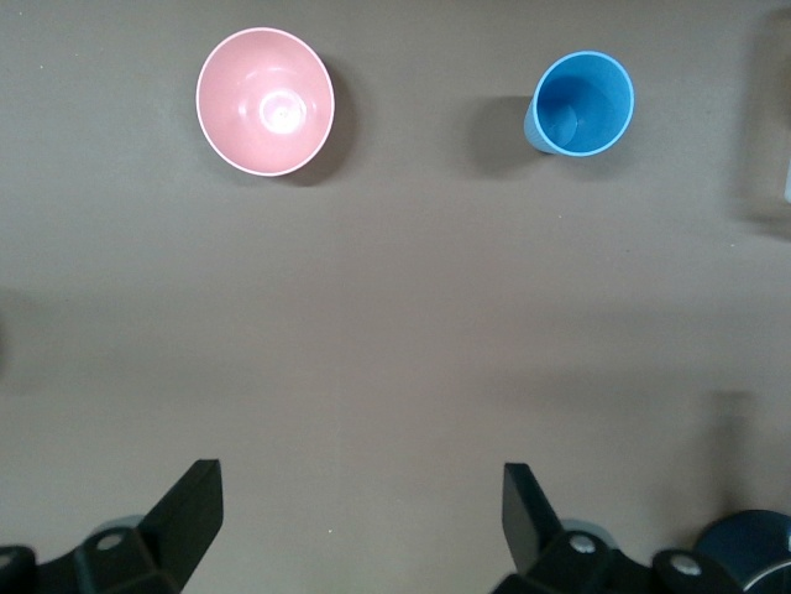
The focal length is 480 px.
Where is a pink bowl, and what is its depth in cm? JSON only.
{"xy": [265, 99], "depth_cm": 50.3}
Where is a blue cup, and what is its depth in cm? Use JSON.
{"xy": [581, 110], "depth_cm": 47.7}
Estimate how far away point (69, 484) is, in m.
0.616
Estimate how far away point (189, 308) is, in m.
0.560
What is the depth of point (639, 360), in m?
0.540
